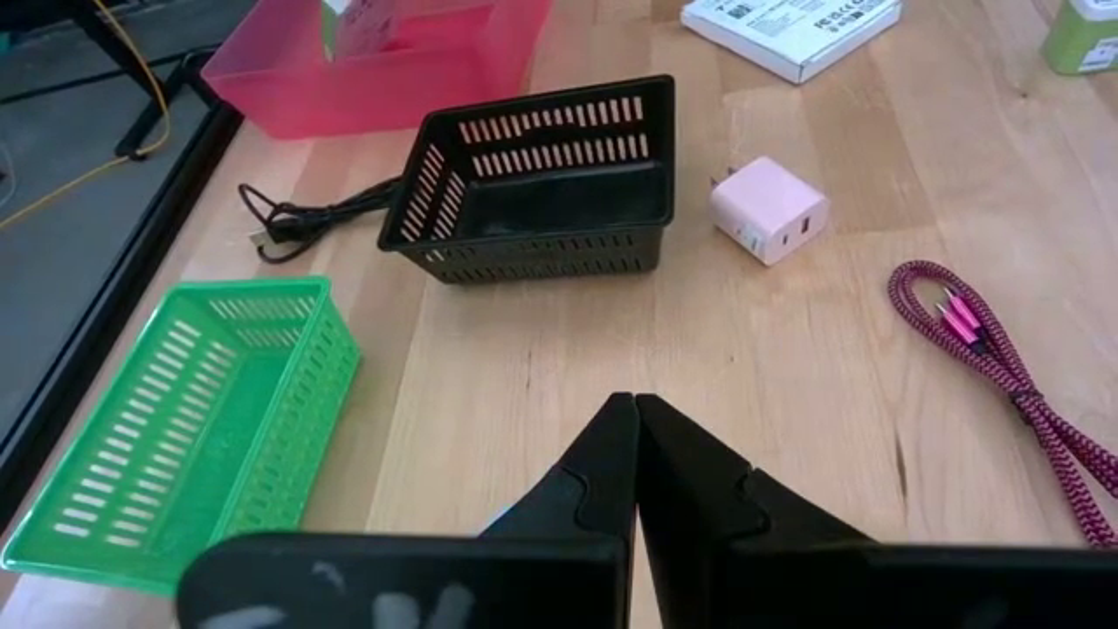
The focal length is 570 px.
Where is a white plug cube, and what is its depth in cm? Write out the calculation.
Pixel: (771, 208)
Endpoints: (728, 177), (807, 240)
Apparent span = sqrt((807 - 728)**2 + (240 - 177)**2) = 101 px
True span ~ 5.2 cm
Depth = focal length * true span / apparent span = 570 * 5.2 / 101 = 29.3 cm
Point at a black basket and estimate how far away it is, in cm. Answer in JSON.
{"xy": [537, 194], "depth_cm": 36.2}
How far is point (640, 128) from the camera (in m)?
0.335
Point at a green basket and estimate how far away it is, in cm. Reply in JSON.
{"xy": [187, 469], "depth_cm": 31.4}
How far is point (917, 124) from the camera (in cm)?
31.8
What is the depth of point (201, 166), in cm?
48.3
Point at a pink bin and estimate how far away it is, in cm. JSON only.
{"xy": [451, 62], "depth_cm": 38.2}
